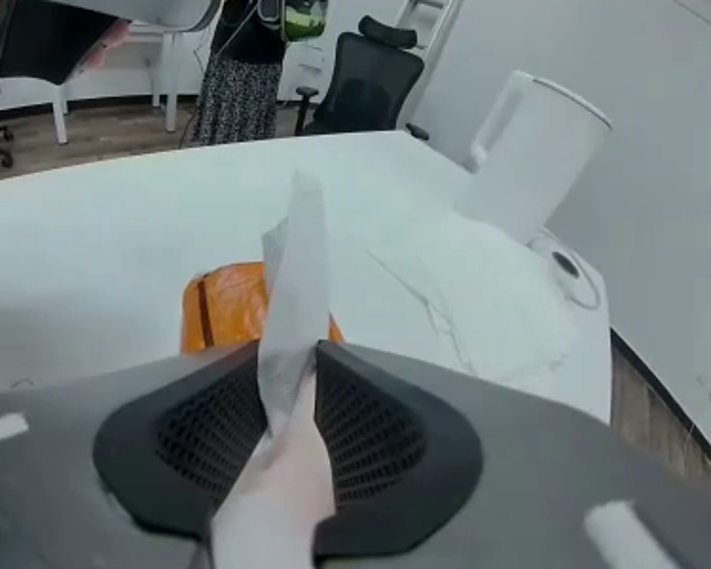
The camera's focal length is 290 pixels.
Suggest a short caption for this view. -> Gripper holding a white tissue over a table
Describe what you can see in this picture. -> My gripper is holding a thin white tissue above a white table with an orange packet on it, and behind the table are a white pitcher-like container, a black office chair and a person in a patterned skirt.
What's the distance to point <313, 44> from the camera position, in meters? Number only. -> 2.045
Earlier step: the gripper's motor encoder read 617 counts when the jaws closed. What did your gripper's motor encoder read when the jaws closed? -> It read 617 counts when the jaws closed.
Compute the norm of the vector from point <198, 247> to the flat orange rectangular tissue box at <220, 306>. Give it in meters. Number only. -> 0.124
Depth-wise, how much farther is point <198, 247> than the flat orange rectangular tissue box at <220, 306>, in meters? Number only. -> 0.092
